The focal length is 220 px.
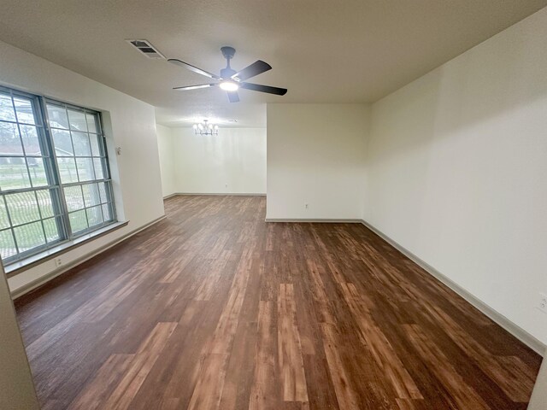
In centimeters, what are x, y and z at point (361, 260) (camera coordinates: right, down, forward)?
(132, 84, 330)

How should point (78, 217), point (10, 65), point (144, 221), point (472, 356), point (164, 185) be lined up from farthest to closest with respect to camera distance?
point (164, 185) > point (144, 221) > point (78, 217) > point (10, 65) > point (472, 356)

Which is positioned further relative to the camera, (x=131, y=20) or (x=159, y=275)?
(x=159, y=275)

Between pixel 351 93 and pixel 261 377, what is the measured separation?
426 cm

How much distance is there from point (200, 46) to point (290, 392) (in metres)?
3.09

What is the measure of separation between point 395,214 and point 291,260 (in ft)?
6.61

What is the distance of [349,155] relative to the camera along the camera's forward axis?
4977 mm

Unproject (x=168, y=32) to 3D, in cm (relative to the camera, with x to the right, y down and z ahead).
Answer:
(-96, -159, 204)

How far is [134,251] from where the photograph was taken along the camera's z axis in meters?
3.62

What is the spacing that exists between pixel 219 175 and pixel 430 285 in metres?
7.41

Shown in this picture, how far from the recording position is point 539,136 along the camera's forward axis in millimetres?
1753

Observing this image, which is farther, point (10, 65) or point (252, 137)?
point (252, 137)

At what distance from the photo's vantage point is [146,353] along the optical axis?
1737 millimetres

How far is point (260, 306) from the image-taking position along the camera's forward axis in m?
2.29

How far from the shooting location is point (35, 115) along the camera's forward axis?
8.95 ft

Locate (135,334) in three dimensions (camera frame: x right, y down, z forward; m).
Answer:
(-1.20, 1.13, 1.92)

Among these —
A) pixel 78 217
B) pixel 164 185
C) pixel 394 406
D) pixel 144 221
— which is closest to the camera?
pixel 394 406

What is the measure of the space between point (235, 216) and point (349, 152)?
125 inches

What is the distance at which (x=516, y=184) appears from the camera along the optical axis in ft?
6.26

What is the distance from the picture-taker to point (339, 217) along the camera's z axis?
5246mm

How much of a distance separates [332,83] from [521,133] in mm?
2303

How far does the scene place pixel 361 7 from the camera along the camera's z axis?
1.67 metres

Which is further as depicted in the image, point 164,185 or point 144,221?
point 164,185
